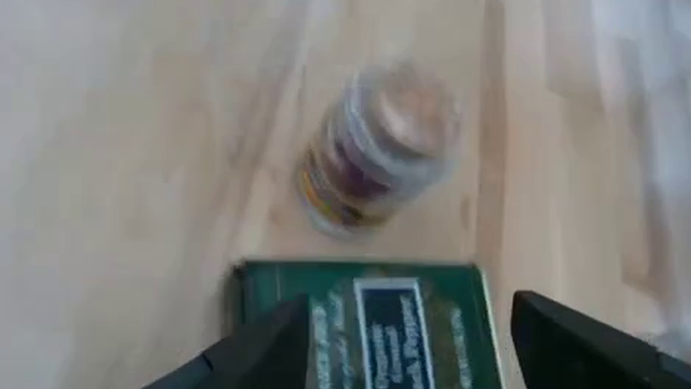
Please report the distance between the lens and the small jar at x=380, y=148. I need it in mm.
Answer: The camera is 142 millimetres from the small jar at x=380, y=148.
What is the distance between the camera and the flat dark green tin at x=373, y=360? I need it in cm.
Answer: I'd estimate 12.9 centimetres.
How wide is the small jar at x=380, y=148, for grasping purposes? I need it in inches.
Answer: Somewhere near 1.7 inches.
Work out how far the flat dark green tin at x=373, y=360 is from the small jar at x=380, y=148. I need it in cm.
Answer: Best guess: 6.1 centimetres.
